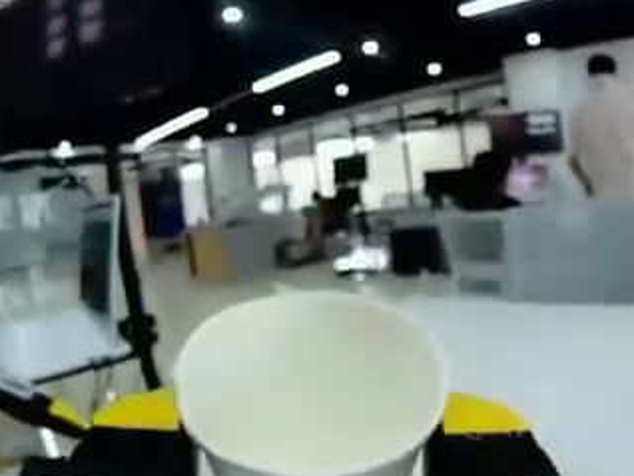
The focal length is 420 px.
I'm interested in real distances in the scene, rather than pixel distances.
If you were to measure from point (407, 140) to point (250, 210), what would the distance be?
2302 mm

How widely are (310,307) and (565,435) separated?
1.804ft

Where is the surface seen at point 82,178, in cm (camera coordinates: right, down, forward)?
(-334.9, -81.3, 536.0)

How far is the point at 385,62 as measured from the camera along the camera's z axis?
534.7cm

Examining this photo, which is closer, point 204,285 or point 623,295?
point 623,295

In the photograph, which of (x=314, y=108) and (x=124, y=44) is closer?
(x=124, y=44)

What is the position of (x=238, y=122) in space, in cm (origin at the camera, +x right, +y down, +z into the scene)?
(-108.3, -158.8, 561.5)

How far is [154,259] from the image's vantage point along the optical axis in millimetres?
5647

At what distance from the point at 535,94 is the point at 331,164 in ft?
8.492

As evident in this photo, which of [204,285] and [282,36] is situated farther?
[204,285]

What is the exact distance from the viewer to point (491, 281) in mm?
2082

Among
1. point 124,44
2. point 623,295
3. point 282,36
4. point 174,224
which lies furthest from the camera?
point 174,224

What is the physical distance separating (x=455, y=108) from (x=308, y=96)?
1.993 meters

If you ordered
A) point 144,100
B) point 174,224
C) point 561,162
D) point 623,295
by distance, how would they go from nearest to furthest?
point 144,100, point 623,295, point 561,162, point 174,224

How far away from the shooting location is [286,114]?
219.80 inches

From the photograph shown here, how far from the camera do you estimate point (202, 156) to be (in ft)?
18.240

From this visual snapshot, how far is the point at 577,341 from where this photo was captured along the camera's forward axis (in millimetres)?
738

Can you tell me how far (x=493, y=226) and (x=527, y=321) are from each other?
45.20 inches

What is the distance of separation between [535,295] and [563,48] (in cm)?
438.4

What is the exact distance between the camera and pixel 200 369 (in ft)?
0.316

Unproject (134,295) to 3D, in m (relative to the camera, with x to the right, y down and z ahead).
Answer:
(-0.353, 0.117, 0.766)

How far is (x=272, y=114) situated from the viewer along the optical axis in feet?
18.356

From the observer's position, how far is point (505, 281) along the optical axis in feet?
3.584
